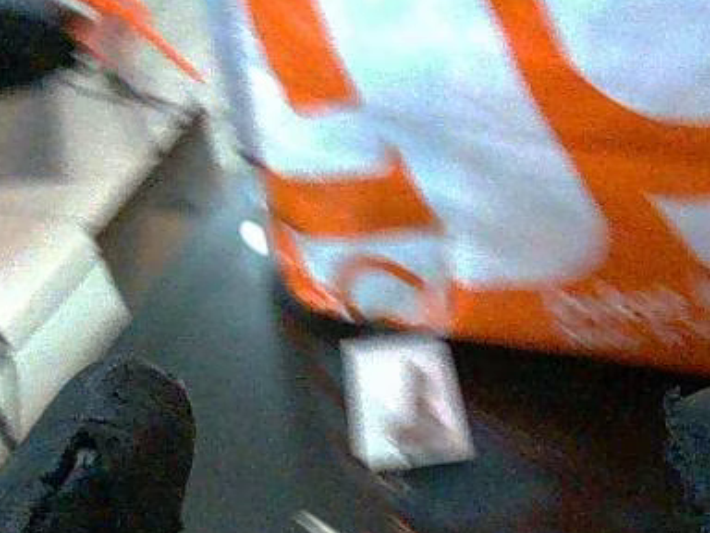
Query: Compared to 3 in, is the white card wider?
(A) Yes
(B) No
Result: B
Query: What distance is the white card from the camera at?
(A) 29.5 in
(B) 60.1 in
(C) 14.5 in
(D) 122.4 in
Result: C
